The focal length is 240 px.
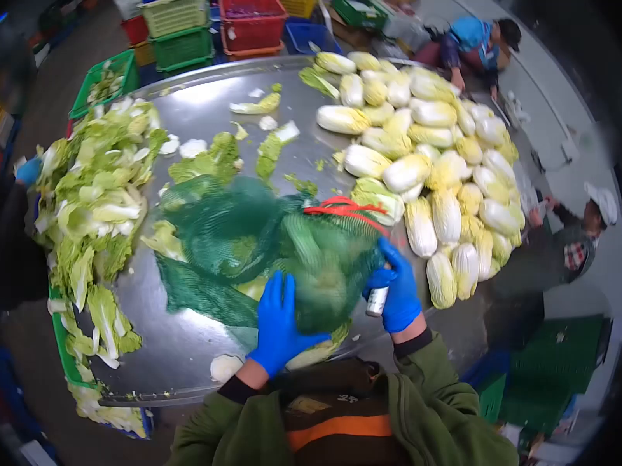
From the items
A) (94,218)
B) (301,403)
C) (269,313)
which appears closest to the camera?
(301,403)

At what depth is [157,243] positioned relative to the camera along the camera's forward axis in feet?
1.746

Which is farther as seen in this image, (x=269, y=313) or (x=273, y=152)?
(x=273, y=152)

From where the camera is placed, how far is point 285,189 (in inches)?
27.06

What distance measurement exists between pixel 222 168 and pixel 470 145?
32.31 inches

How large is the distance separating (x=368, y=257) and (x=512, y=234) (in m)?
0.688

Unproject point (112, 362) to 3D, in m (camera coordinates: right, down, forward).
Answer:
(-0.580, 0.398, 0.439)

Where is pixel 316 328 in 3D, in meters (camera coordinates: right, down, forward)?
(0.012, 0.180, 0.426)

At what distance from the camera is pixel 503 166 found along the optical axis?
66.2cm

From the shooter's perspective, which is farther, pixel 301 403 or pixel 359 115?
pixel 359 115

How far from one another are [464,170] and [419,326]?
64.0cm

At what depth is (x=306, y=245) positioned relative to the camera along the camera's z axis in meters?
0.401

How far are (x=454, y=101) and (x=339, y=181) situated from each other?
1.921 feet

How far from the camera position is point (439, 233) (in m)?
0.664

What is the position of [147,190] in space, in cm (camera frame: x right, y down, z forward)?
(-51.9, -13.3, 61.8)

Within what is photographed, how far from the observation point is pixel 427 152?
707 mm

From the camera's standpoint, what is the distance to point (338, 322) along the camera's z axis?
0.433 m

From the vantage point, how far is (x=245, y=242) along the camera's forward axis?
0.582 m

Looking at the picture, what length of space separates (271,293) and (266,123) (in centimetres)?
57.3

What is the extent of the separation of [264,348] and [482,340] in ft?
7.592

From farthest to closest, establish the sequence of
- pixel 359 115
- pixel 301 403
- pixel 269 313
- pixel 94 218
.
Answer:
pixel 359 115, pixel 94 218, pixel 269 313, pixel 301 403

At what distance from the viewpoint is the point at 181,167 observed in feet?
2.023

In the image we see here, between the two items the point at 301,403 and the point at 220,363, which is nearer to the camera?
the point at 301,403
